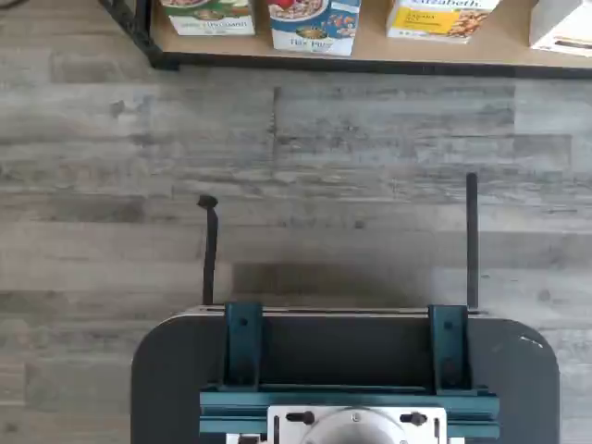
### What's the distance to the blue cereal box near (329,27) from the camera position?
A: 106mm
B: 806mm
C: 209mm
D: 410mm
B

